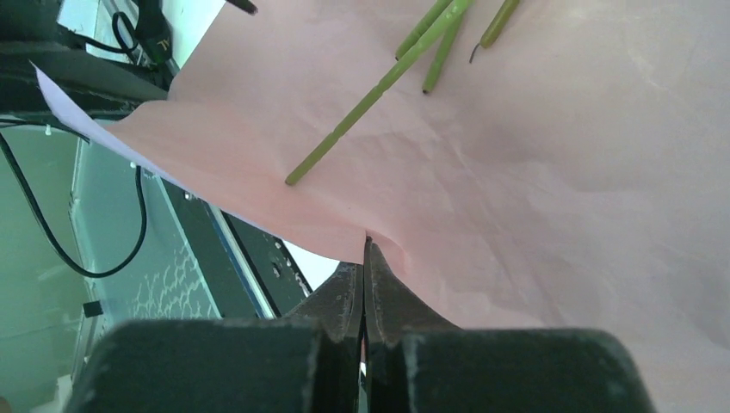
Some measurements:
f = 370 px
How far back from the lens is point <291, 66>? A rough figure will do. 24 centimeters
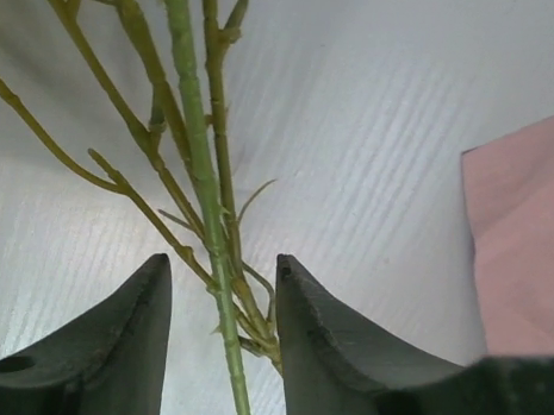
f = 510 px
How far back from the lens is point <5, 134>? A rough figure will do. 13 centimeters
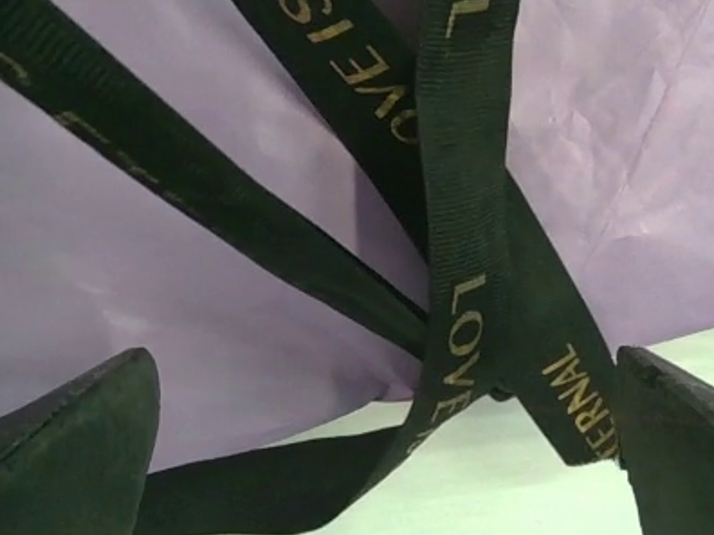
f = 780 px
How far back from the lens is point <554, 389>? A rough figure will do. 19 centimeters
